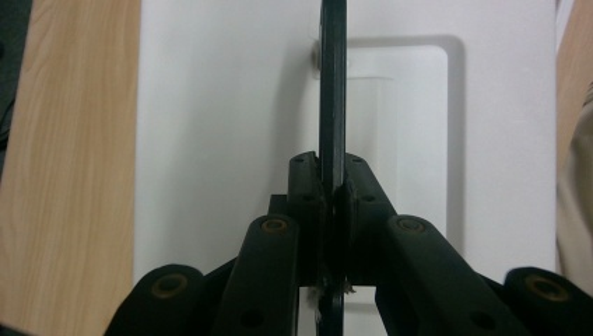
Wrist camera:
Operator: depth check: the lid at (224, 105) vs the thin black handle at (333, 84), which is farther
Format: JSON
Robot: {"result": "lid"}
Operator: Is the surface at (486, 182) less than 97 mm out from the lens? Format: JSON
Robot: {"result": false}
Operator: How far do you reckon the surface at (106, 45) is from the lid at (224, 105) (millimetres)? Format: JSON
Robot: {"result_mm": 256}
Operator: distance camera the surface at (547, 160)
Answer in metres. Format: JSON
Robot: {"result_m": 0.176}
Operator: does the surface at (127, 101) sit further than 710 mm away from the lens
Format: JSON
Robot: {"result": false}
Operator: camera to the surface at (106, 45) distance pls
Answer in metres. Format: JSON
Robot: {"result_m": 0.349}
